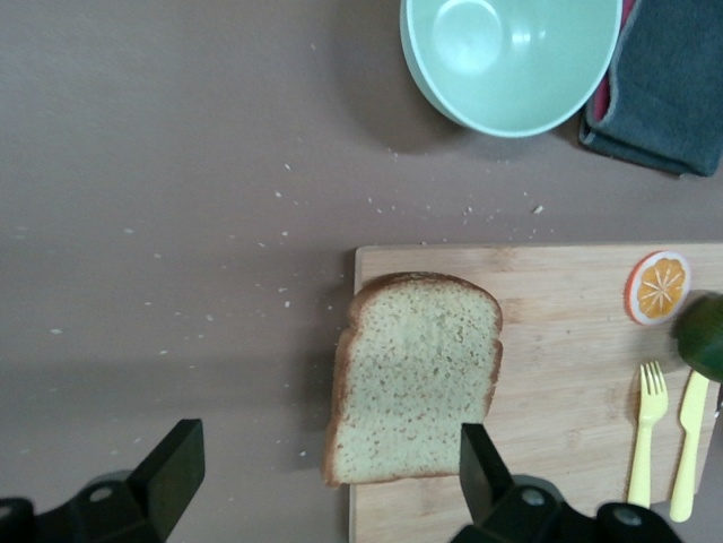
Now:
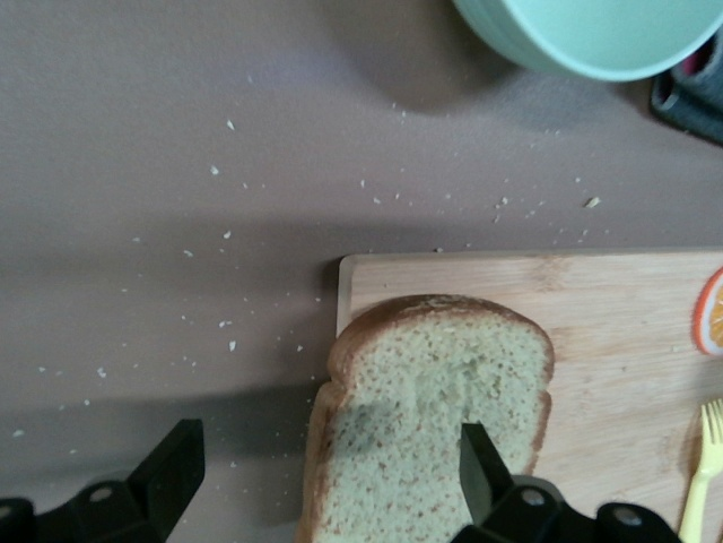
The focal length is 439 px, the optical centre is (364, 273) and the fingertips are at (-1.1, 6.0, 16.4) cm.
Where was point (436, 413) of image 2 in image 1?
[418, 349]
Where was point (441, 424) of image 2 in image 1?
[421, 357]
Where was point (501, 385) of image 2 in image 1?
[463, 332]
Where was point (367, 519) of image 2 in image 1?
[373, 419]
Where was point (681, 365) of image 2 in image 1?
[619, 332]
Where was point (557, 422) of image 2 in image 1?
[515, 369]
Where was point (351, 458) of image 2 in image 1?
[361, 374]
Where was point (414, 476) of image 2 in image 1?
[404, 392]
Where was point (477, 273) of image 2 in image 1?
[447, 258]
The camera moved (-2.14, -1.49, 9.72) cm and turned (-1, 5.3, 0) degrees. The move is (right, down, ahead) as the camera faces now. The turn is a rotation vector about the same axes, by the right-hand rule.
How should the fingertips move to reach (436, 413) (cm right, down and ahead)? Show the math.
Same point in image 1: (418, 349)
Lens distortion: small
Without the rotation = (418, 349) rotated by (1, -5.3, 0) degrees = (377, 341)
Disparity in y = 341 - 413 = -72 px
Pixels from centre = 341 - 273 = 68 px
Depth = (focal length * move down - pixels from centre * move ahead) / disparity = (439 * (-1.49) - 68 * 9.72) / (-72) = (-654.11 - 660.96) / (-72) = -1315.07 / (-72) = 18.3 cm
Right of the camera = (x - centre x) * depth / focal length = (436 - 364) * 18.3 / 439 = 3.0 cm
Down from the camera = (y - centre y) * depth / focal length = (413 - 273) * 18.3 / 439 = 5.8 cm
Offset = (right, down, depth) - fingertips = (3.0, 5.8, 18.3) - (-1.1, 6.0, 16.4) = (4.1, -0.2, 1.9) cm
Between the fingers? no
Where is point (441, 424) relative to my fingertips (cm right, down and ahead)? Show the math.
Same point in image 1: (421, 357)
Lens distortion: small
Without the rotation = (421, 357) rotated by (1, -5.3, 0) degrees = (380, 348)
Disparity in y = 348 - 424 = -76 px
Pixels from centre = 348 - 273 = 75 px
Depth = (focal length * move down - pixels from centre * move ahead) / disparity = (439 * (-1.49) - 75 * 9.72) / (-76) = (-654.11 - 729) / (-76) = -1383.11 / (-76) = 18.2 cm
Right of the camera = (x - centre x) * depth / focal length = (441 - 364) * 18.2 / 439 = 3.2 cm
Down from the camera = (y - centre y) * depth / focal length = (424 - 273) * 18.2 / 439 = 6.3 cm
Offset = (right, down, depth) - fingertips = (3.2, 6.3, 18.2) - (-1.1, 6.0, 16.4) = (4.3, 0.3, 1.8) cm
Between the fingers? no
